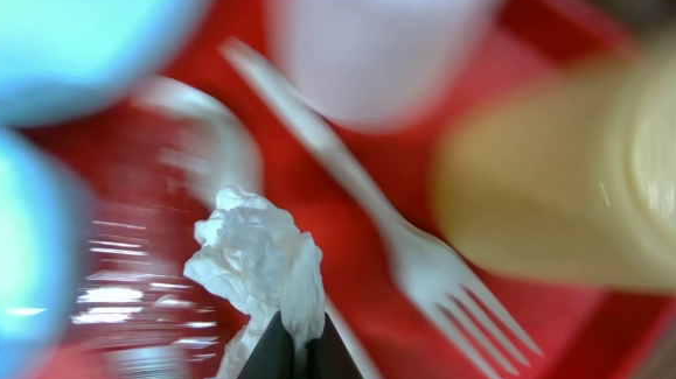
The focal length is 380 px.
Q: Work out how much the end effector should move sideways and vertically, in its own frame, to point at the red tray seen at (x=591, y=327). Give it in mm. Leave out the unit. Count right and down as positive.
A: [+117, +43]
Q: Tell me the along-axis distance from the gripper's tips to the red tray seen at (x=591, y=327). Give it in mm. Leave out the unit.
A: 43
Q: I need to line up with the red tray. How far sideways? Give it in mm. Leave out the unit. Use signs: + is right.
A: +117
